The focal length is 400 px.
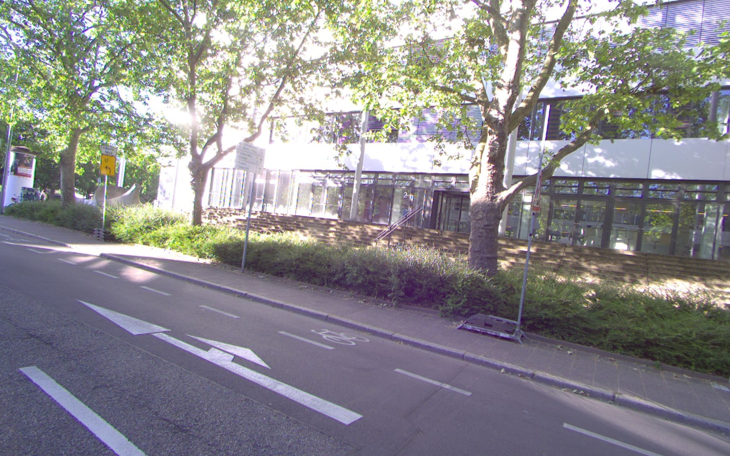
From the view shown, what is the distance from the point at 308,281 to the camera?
10.4 meters

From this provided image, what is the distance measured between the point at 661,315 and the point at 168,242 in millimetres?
13755

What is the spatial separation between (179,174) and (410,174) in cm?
1717

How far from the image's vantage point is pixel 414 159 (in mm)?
23186

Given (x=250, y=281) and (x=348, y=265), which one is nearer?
(x=348, y=265)

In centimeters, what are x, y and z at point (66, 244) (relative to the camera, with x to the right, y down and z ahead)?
(-1001, 54, 1320)

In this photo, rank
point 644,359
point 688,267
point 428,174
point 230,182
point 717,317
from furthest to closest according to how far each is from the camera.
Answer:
point 230,182, point 428,174, point 688,267, point 717,317, point 644,359

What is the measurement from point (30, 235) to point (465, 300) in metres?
16.1

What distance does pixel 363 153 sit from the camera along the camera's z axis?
67.4 ft

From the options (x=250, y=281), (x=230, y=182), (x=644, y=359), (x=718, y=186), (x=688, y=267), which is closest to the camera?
(x=644, y=359)

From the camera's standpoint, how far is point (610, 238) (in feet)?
59.4

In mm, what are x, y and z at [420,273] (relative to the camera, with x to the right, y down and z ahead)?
(1224, 967, 8700)

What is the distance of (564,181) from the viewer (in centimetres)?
2313

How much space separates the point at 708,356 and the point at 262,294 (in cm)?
810

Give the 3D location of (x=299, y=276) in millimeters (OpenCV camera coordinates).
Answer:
(-1756, 1259, 10600)

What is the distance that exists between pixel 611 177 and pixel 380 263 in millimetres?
13995

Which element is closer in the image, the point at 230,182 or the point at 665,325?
the point at 665,325

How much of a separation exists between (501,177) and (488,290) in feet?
8.19

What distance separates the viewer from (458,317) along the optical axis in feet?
26.6

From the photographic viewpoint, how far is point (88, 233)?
1657 centimetres

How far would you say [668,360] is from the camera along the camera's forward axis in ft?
21.1

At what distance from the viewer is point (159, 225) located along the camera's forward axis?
14697mm

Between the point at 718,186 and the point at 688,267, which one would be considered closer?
the point at 688,267
